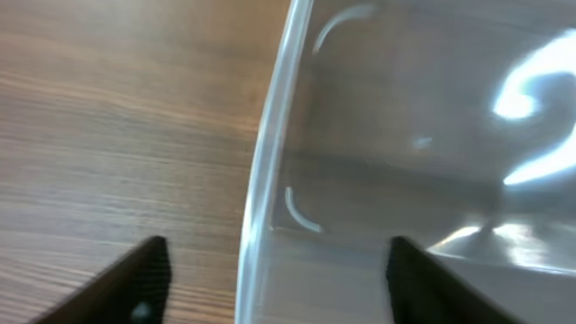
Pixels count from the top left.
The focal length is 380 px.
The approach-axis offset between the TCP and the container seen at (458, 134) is 0.14m.
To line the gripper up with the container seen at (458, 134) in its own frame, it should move 0.11m right and 0.04m down.
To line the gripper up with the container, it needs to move 0.11m right.
